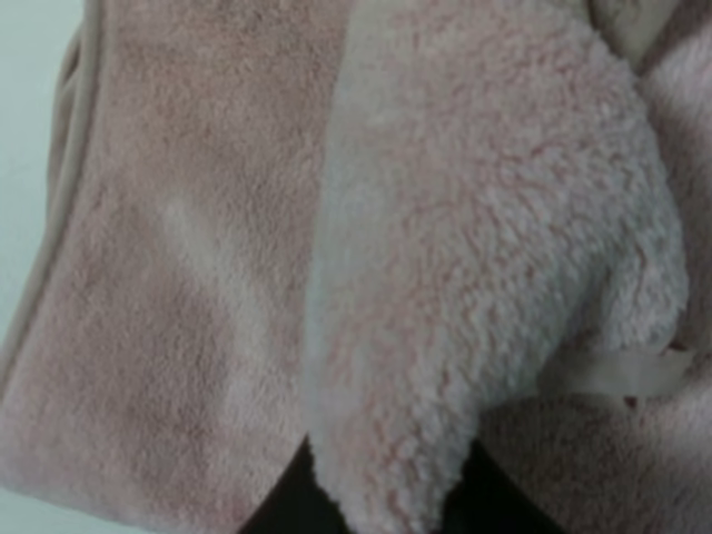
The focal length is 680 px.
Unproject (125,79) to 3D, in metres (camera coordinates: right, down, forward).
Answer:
(-0.060, -0.049, 0.175)

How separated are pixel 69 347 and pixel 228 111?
73mm

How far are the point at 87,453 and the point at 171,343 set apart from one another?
0.116 feet

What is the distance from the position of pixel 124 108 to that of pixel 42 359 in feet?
0.221

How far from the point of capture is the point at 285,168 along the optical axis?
16.9 cm

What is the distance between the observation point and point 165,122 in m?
0.173

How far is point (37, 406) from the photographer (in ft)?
0.567

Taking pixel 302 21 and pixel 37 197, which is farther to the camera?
pixel 37 197

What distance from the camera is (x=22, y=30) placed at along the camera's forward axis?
204 mm

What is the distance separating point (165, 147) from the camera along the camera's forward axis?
0.173 meters

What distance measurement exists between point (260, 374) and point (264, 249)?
32mm

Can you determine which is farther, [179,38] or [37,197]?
[37,197]

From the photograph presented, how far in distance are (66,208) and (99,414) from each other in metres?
0.054

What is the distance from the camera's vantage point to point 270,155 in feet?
0.557

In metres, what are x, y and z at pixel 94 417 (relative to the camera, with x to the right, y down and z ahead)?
(-0.068, 0.038, 0.176)

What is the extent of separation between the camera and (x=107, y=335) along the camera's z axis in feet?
0.578

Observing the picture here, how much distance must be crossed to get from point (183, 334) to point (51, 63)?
94mm

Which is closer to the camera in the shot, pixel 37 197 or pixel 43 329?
pixel 43 329

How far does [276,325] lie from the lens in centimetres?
17.1

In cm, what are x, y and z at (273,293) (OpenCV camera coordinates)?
(-2.1, 0.6, 17.1)

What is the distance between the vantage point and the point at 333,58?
16.7 centimetres
